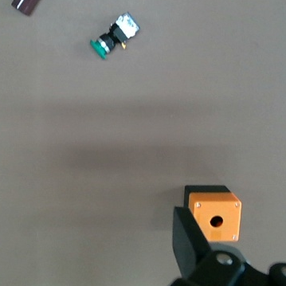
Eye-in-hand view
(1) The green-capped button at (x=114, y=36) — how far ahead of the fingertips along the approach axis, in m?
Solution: 0.346 meters
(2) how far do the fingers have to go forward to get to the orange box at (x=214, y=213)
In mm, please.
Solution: 320 millimeters
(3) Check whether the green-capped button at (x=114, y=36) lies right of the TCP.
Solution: yes
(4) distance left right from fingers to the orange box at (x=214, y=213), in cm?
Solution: right by 19.2 centimeters
